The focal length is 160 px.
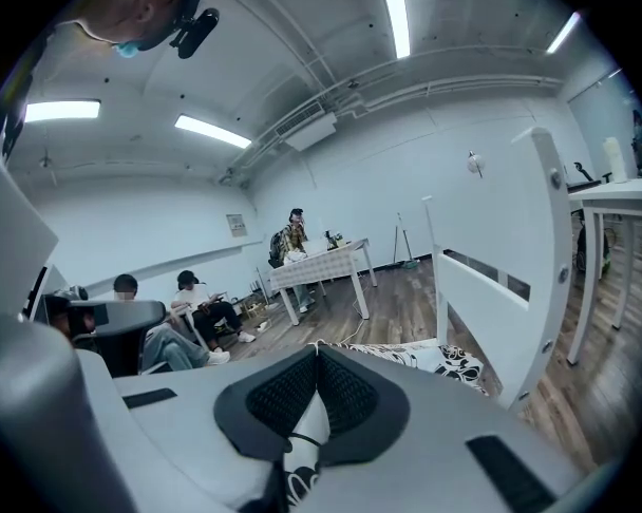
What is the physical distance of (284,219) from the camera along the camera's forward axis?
12.128ft

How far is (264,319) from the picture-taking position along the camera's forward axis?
98.20 inches

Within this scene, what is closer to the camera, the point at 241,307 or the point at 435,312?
the point at 435,312

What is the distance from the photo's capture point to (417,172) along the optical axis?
8.006 ft

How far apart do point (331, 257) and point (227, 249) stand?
8.622 feet

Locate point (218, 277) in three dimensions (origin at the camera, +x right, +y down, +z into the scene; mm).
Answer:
(-2001, 384, 2760)

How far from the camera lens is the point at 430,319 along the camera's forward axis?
110.1cm

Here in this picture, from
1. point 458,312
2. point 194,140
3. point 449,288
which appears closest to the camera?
point 458,312

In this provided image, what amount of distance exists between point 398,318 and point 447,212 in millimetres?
1344

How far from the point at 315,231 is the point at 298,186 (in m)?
1.098

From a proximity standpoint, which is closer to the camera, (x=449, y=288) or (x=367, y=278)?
(x=449, y=288)

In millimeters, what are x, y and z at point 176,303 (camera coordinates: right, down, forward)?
(-1866, 586, 1585)

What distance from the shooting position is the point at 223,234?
3.016 meters

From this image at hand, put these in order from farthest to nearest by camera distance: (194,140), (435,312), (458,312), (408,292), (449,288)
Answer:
(194,140) > (408,292) > (435,312) > (449,288) > (458,312)

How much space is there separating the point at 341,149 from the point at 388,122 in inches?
41.28

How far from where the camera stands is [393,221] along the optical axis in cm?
279.5

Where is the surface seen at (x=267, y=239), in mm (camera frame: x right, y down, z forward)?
(-1376, -457, 3989)

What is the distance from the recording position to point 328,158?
9.888 feet

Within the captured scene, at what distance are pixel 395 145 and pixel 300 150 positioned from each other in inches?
73.47

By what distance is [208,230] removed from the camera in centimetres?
274.2

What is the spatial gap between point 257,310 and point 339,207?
2.662 meters

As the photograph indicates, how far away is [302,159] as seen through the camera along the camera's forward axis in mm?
3222
